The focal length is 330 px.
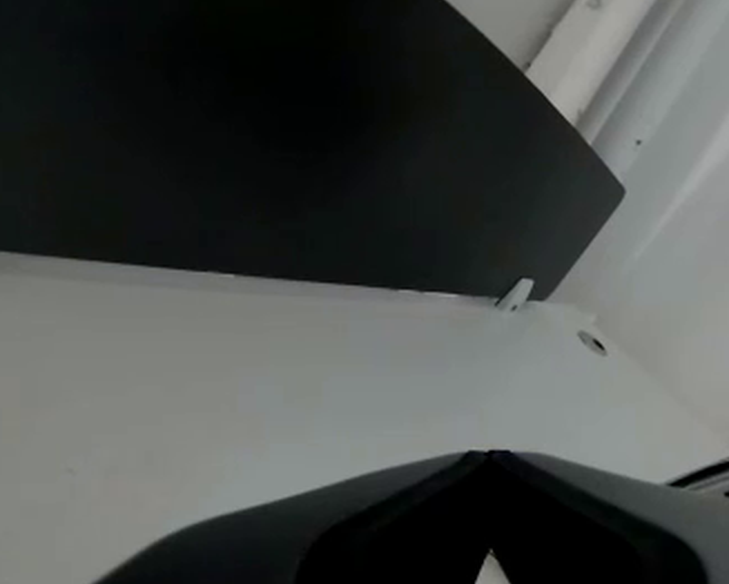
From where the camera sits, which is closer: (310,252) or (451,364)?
(310,252)

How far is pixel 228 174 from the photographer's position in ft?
0.738

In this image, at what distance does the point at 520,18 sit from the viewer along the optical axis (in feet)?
1.068

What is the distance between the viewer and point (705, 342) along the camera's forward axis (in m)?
0.472

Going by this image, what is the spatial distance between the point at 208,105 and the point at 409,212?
0.581ft

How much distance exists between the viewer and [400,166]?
0.264m

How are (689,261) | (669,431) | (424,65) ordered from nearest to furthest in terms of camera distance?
(424,65), (669,431), (689,261)

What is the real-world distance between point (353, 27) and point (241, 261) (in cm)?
18.2

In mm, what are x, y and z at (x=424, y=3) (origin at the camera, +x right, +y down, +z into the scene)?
(25, -188, 180)

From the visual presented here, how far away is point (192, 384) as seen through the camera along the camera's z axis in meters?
0.218

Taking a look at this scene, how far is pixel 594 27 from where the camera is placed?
0.901 ft

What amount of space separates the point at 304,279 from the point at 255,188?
96 millimetres

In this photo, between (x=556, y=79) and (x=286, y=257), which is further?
(x=556, y=79)

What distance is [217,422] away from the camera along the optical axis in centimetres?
20.6

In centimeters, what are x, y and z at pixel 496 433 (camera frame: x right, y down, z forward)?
(11.3, 13.2, 27.6)

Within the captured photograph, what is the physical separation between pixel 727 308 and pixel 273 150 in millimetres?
845

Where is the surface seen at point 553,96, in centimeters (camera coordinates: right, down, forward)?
(20.7, -23.8, 32.1)

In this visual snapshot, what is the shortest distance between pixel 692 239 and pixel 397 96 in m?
0.737

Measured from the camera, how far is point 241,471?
0.620ft

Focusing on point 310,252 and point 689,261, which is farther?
point 689,261

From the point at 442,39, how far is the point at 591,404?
1.474ft

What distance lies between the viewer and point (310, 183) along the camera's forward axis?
250mm

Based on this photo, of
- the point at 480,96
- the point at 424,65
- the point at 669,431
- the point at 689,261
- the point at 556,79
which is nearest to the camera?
the point at 424,65
